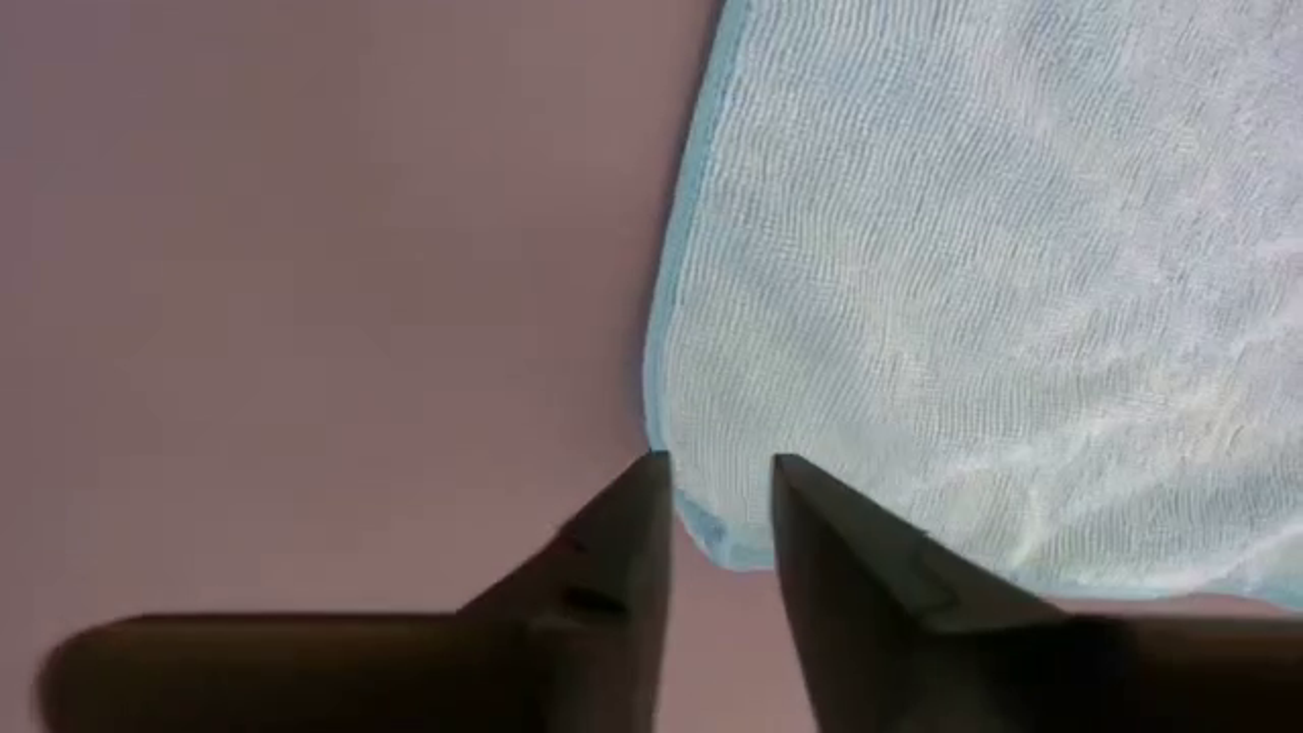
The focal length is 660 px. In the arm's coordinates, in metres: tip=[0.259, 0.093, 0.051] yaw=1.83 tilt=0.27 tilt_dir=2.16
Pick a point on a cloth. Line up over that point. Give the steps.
Cloth: pixel (980, 308)
Where the gripper would land: (619, 359)
Error right in the picture ≈ 0.117 m
Error up in the picture ≈ 0.010 m
Picture right, in the arm's axes = (cos(yaw), sin(yaw)) = (cos(1.83), sin(1.83)) = (-0.256, 0.967)
Picture up, in the arm's axes = (-sin(yaw), cos(yaw)) = (-0.967, -0.256)
Move = error right × picture right + error up × picture up = 0.117 × (-0.256, 0.967) + 0.010 × (-0.967, -0.256) = (-0.040, 0.111) m
Goal = tip + move = (0.259, 0.093) + (-0.040, 0.111) = (0.219, 0.204) m
Distance to move = √((-0.040)² + 0.111²) = 0.118 m
Lined up before the move (within 0.02 m)? 0.118 ≥ 0.02, so no
